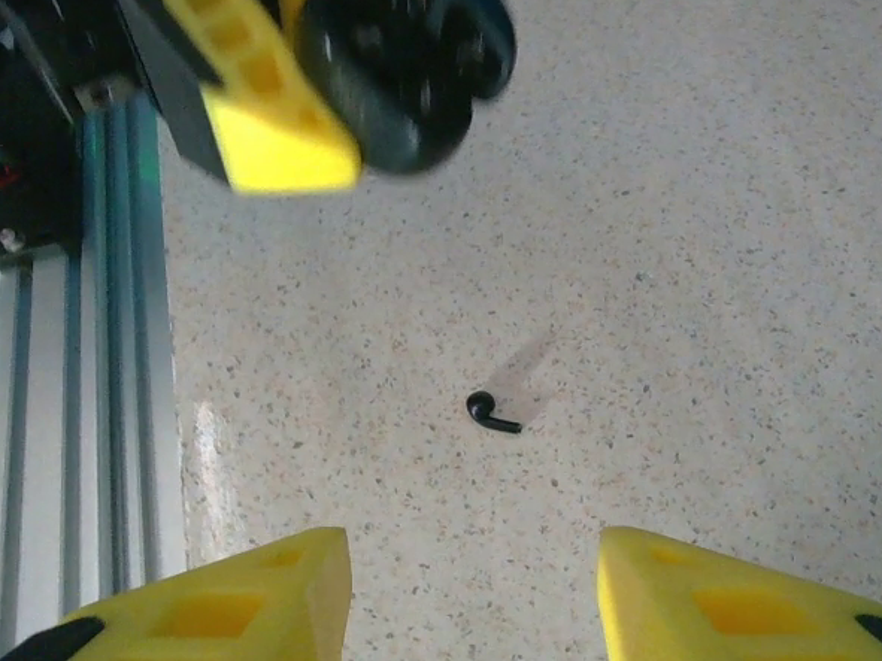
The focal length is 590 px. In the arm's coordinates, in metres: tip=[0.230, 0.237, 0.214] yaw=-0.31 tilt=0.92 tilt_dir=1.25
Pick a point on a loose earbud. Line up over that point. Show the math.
Loose earbud: pixel (481, 406)
Going straight down, the gripper lands at: (469, 605)
Offset right in the image ~ 0.007 m
Offset up in the image ~ 0.097 m
Image right, in the arm's axes = (cos(yaw), sin(yaw)) = (cos(-0.31), sin(-0.31)) = (0.952, -0.305)
Image up, in the arm's axes = (-sin(yaw), cos(yaw)) = (0.305, 0.952)
Move = offset right * image right + offset up * image up = 0.007 * (0.952, -0.305) + 0.097 * (0.305, 0.952) = (0.036, 0.090) m
Goal = tip + move = (0.230, 0.237) + (0.036, 0.090) = (0.266, 0.327) m
Length of the move = sqrt(0.036**2 + 0.090**2) = 0.097 m
Lined up to begin with (within 0.02 m)? 0.097 >= 0.02, so no
